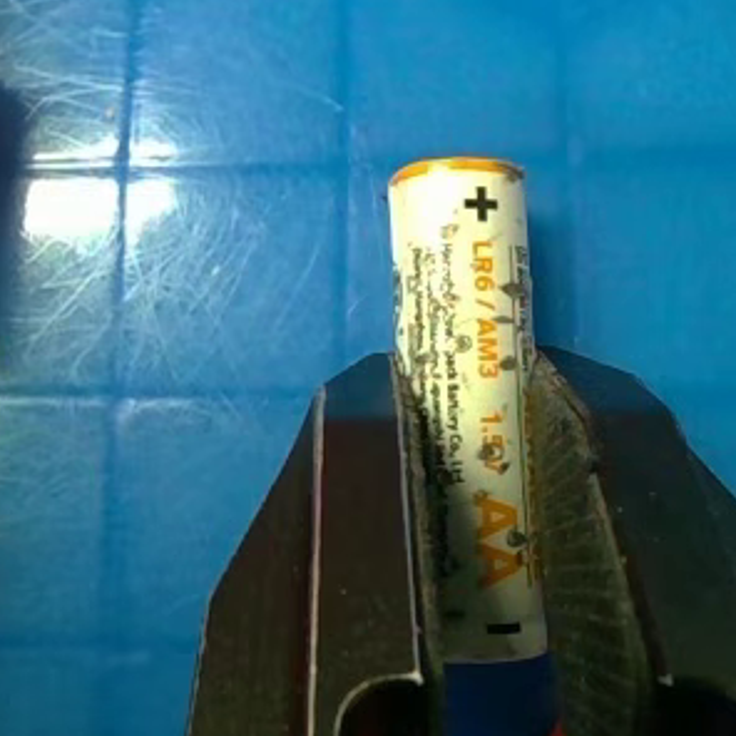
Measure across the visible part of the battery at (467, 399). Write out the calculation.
True size: about 4.7 cm
Edge pixels: (456, 161), (481, 660)
Size in pixels = sqrt((481 - 456)^2 + (660 - 161)^2) = 500 px
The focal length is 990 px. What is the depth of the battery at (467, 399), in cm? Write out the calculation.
Distance = focal length * true size / size in pixels = 990 * 4.7 / 500 = 9.3 cm
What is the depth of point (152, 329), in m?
0.110
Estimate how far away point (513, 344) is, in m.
0.094
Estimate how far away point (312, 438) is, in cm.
8.3
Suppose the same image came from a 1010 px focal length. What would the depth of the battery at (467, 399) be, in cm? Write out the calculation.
Distance = focal length * true size / size in pixels = 1010 * 4.7 / 500 = 9.5 cm
